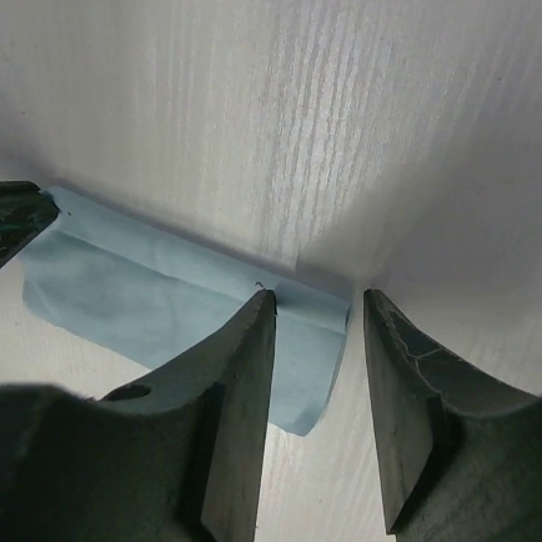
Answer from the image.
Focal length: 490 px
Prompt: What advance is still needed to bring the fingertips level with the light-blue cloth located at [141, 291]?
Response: 2.1cm

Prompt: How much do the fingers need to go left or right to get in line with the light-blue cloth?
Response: left: 6.8cm

